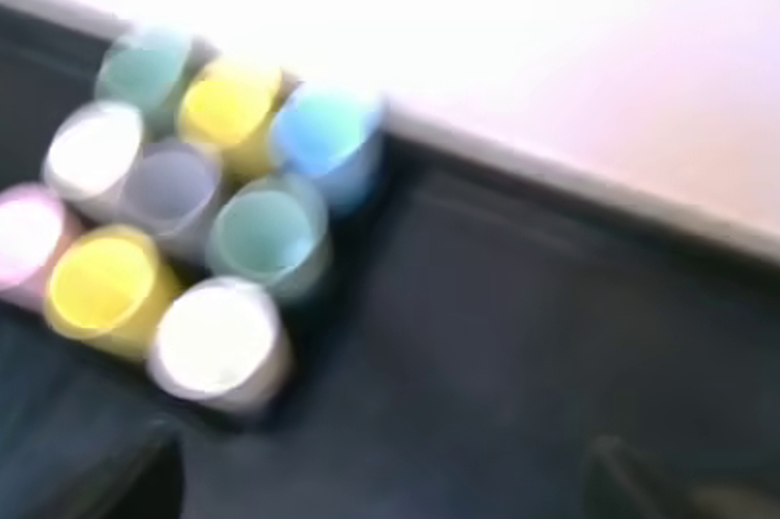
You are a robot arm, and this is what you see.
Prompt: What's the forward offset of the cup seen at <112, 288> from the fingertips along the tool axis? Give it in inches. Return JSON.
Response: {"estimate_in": 12.0}

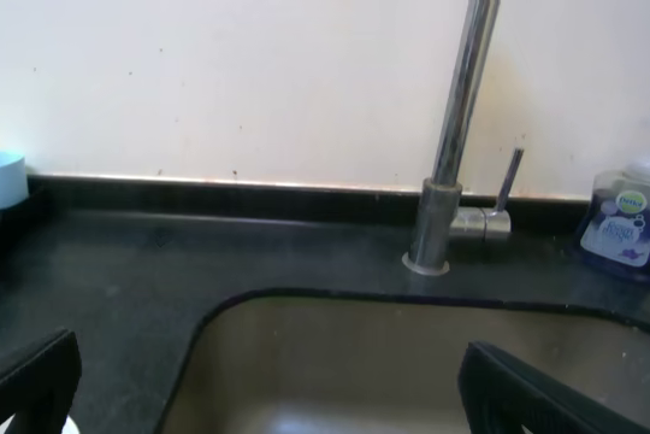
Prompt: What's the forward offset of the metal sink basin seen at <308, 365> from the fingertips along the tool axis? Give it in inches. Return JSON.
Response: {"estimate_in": 5.6}

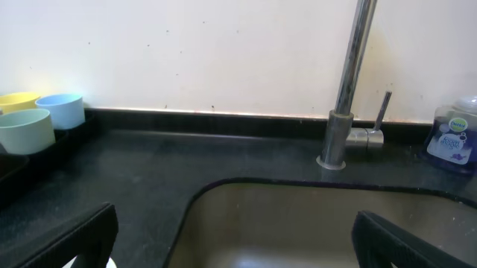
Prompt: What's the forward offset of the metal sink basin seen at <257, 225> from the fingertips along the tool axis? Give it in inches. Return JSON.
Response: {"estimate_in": 5.6}

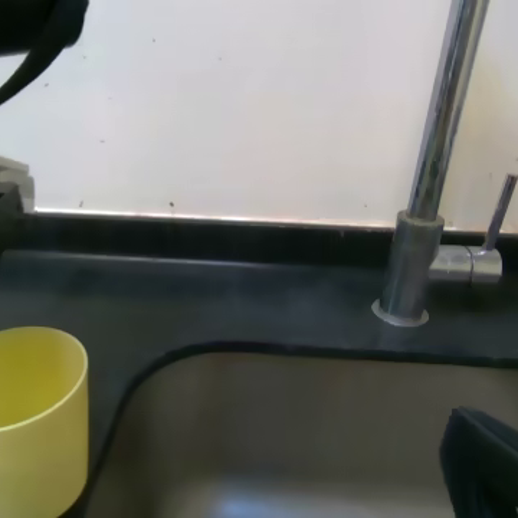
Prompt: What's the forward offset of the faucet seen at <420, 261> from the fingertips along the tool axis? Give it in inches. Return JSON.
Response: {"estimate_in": 10.5}

